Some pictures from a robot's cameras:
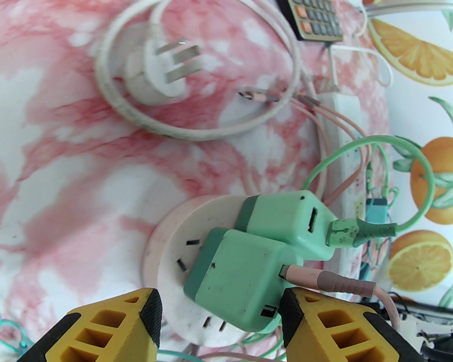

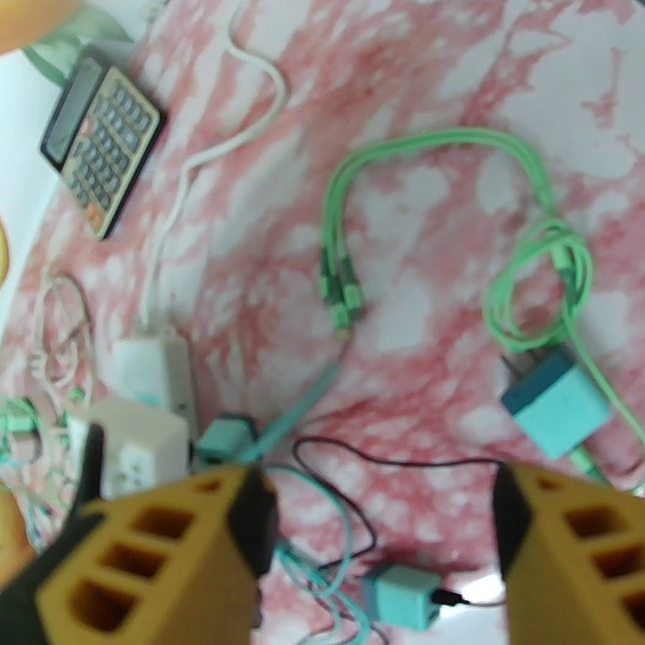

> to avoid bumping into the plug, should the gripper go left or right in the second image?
left
